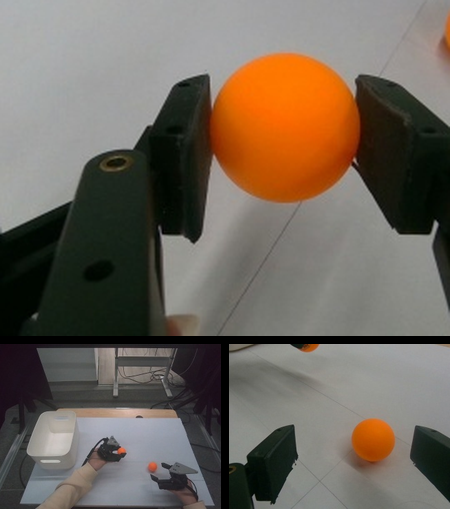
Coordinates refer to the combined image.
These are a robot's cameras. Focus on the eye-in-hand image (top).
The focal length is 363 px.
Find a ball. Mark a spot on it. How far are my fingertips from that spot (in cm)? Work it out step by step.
Where the fingertips would meet: at (275, 120), depth ≈ 10.8 cm
Ball: at (285, 127), depth ≈ 8.9 cm
Ahead = object depth - fingertip depth = 8.9 - 10.8 = -1.9 cm
Right of the fingertips ≈ 0.2 cm
Down from the fingertips ≈ 0.2 cm
Total distance = √(ahead² + right² + down²) = √((-1.9)² + 0.2² + 0.2²) = 1.9 cm
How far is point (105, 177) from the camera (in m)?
0.071
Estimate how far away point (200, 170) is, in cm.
8.8
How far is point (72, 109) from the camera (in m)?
0.172
